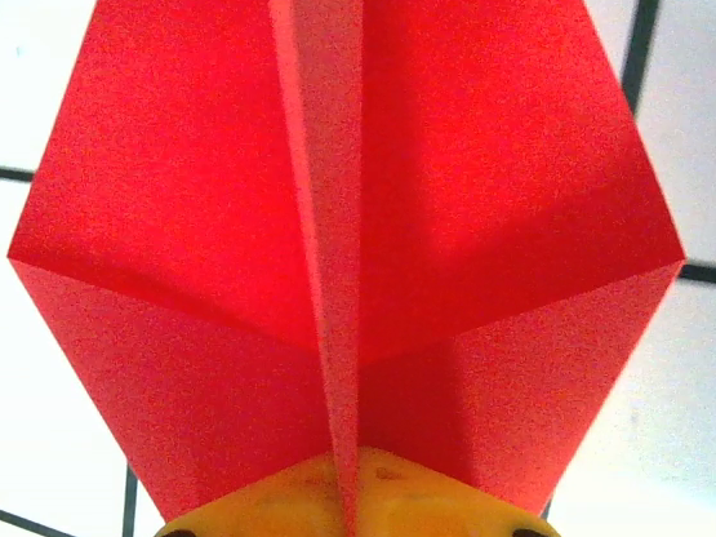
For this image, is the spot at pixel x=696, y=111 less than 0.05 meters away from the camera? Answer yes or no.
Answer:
No.
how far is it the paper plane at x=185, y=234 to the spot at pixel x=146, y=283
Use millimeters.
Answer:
8
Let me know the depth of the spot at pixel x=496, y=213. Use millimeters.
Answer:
66
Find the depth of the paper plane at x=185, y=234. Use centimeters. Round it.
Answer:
7
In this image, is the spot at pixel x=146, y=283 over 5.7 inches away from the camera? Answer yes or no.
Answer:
No.
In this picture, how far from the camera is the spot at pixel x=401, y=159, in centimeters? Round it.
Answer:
7
